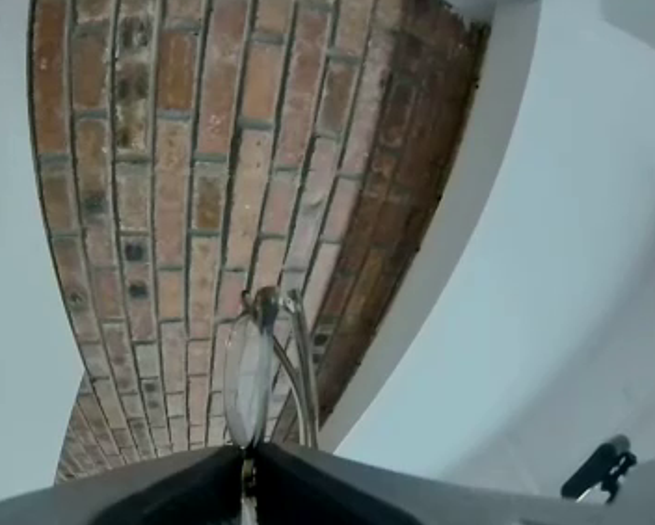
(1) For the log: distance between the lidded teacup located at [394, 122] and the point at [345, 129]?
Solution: I can't see the lidded teacup here.
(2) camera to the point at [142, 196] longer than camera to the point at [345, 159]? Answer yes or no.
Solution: no
